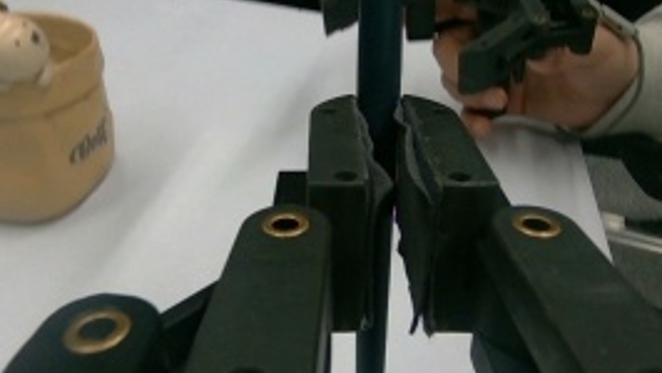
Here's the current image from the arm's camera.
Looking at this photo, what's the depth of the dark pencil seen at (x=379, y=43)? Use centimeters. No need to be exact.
Its depth is about 10 cm.
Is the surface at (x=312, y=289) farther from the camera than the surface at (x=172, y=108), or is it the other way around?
The surface at (x=172, y=108) is farther.
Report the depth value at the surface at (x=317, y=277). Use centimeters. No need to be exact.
Approximately 7 cm.
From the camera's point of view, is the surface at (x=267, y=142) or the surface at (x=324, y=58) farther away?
The surface at (x=324, y=58), I'd say.
